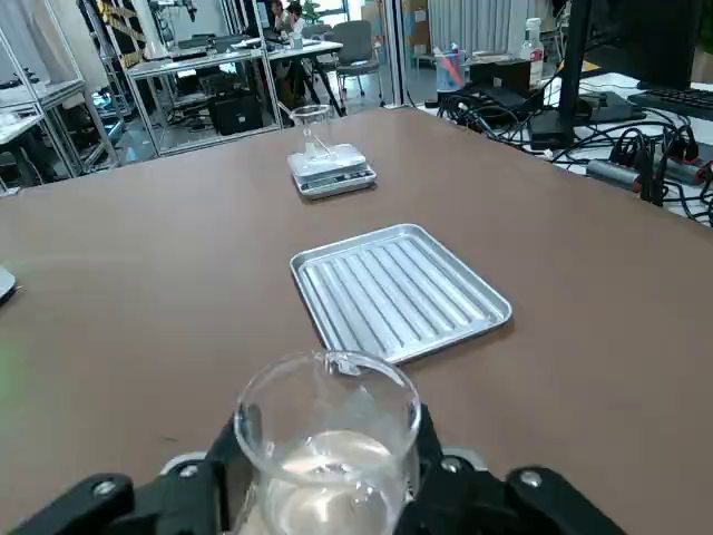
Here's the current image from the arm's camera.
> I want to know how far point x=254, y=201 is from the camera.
843 millimeters
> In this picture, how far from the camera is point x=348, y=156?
878 millimeters
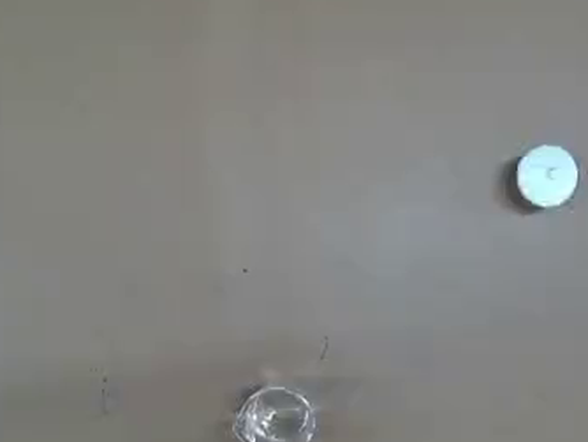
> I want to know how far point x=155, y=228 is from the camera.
615 millimeters
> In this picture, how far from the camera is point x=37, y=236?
621 millimeters
